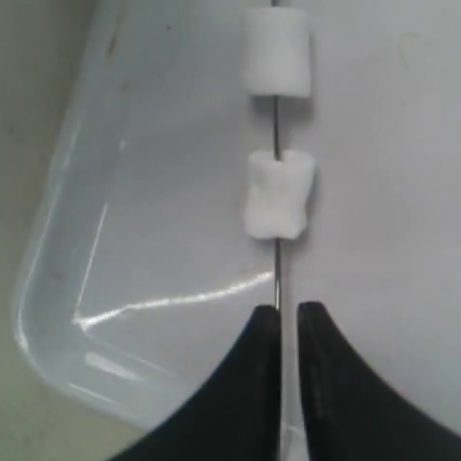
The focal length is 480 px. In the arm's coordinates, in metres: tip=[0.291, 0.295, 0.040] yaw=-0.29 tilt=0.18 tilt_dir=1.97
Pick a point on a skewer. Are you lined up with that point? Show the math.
Skewer: at (277, 275)
Where the gripper would land: (302, 276)
Gap right in the image ~ -0.009 m
Gap up in the image ~ 0.001 m
Image right, in the arm's axes = (cos(yaw), sin(yaw)) = (cos(-0.29), sin(-0.29)) = (0.958, -0.286)
Image up, in the arm's axes = (-sin(yaw), cos(yaw)) = (0.286, 0.958)
Move = gap right * image right + gap up * image up = -0.009 * (0.958, -0.286) + 0.001 * (0.286, 0.958) = (-0.008, 0.004) m
Goal = tip + move = (0.291, 0.295) + (-0.008, 0.004) = (0.283, 0.299) m
Length of the move = sqrt((-0.008)**2 + 0.004**2) = 0.009 m
Lined up (within 0.02 m)? 0.009 < 0.02, so yes
